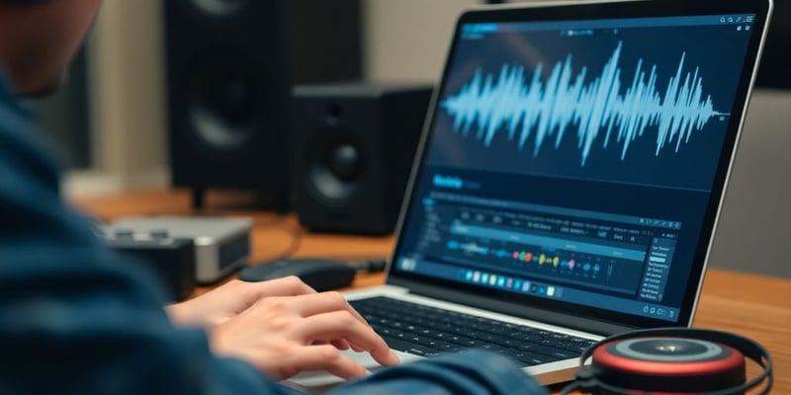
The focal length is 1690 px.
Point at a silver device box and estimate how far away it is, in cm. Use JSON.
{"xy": [203, 232], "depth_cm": 196.4}
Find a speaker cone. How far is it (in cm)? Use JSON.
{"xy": [224, 99], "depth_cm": 247.4}
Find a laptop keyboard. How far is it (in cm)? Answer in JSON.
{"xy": [463, 333], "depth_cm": 160.9}
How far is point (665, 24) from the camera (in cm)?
165.6
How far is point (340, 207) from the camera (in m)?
2.258
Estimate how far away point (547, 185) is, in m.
1.714
